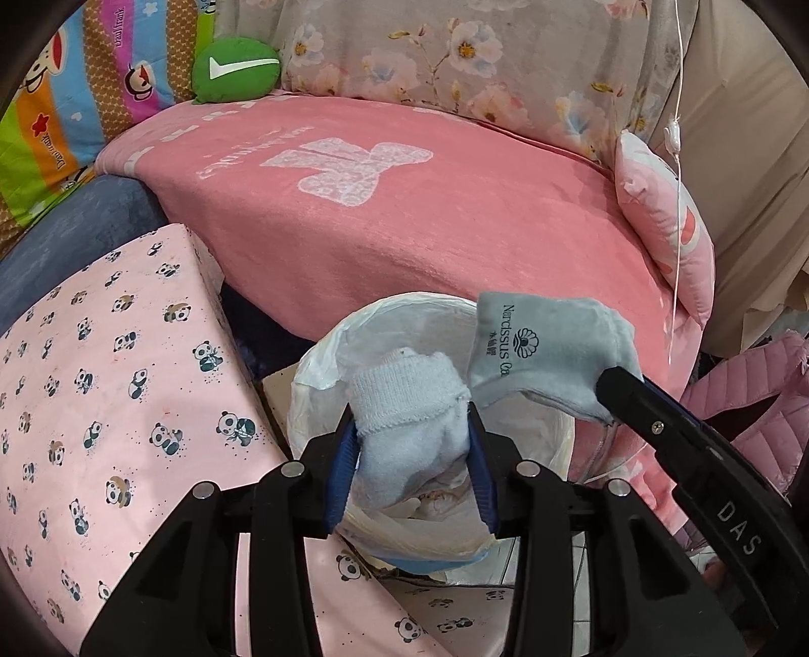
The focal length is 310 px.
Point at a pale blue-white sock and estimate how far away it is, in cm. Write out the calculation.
Position in the image: (404, 415)
Opposite edges: (357, 433), (468, 427)
Apparent span = √((468 − 357)² + (433 − 427)²) = 111 px
Real span ≈ 3.6 cm
Depth = focal length × real span / apparent span = 310 × 3.6 / 111 = 10.1 cm
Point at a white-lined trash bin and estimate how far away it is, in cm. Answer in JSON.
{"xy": [323, 364], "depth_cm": 24.6}
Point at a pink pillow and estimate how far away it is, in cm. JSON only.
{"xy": [662, 227], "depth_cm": 40.5}
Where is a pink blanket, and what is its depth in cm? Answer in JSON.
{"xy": [404, 212], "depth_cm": 36.8}
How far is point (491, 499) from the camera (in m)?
0.07
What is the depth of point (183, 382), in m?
0.22
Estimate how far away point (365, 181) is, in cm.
40.2
